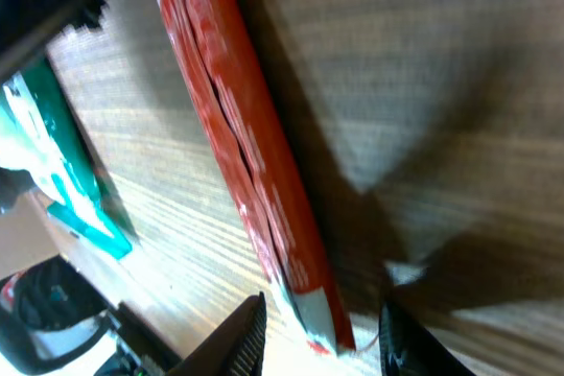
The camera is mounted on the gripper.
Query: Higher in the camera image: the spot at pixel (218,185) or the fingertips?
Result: The spot at pixel (218,185).
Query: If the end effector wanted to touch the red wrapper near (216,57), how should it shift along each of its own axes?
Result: Left by 25 mm, up by 66 mm, forward by 13 mm.
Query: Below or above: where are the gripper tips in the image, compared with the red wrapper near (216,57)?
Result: Below.
